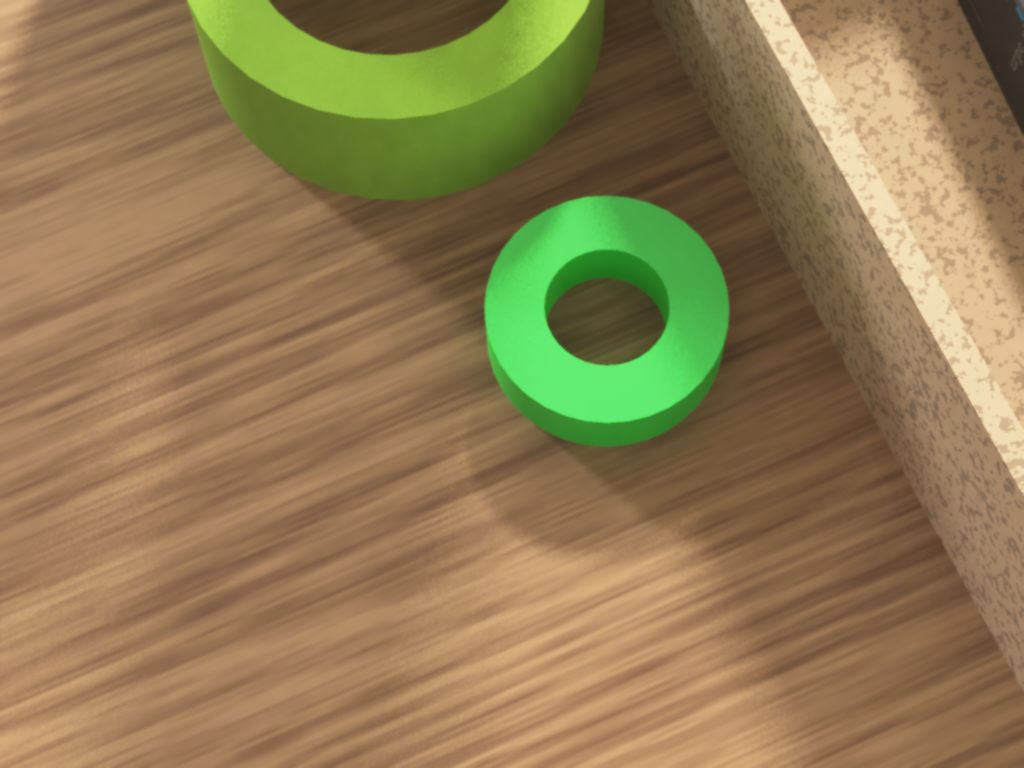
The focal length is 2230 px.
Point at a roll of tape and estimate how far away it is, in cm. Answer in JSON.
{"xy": [633, 258], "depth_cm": 57.4}
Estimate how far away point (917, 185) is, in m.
0.595
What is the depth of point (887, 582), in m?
0.561
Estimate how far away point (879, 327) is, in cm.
54.0
